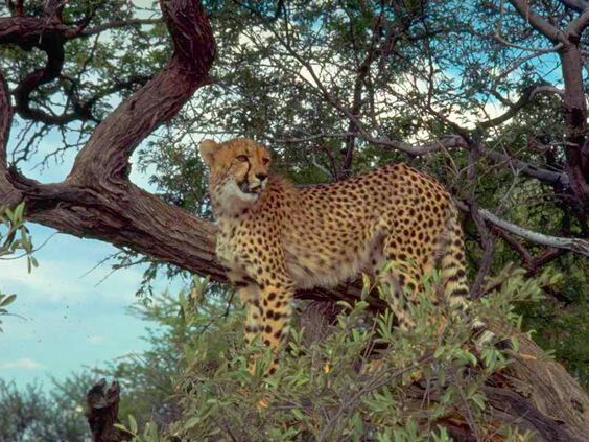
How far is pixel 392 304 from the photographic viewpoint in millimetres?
4902

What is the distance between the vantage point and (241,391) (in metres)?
4.32

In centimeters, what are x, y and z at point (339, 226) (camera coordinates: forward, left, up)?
(611, -30, -3)

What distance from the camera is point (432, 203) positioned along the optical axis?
6.19 m

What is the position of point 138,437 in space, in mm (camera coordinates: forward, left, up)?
(4061, 688, -953)

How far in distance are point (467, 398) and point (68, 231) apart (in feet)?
11.8

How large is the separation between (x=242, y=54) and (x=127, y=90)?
2426 mm

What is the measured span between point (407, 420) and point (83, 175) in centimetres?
332

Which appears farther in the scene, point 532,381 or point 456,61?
point 456,61

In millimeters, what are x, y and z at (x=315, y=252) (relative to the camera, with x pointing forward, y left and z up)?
(6046, -141, -206)

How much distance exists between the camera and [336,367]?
3803 mm

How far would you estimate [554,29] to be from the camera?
302 inches

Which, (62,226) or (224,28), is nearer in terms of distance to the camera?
(62,226)

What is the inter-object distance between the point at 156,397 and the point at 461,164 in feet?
21.1

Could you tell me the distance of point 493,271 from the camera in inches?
386

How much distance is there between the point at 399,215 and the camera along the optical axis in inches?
240

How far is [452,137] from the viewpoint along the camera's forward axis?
8.28 meters

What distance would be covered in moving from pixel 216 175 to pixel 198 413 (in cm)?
244

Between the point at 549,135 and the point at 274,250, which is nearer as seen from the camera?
the point at 274,250

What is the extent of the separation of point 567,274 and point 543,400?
3565 millimetres

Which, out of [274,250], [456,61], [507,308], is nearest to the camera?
[507,308]

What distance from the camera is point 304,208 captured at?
6.15 meters

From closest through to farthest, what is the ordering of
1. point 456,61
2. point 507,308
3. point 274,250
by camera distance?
point 507,308 → point 274,250 → point 456,61
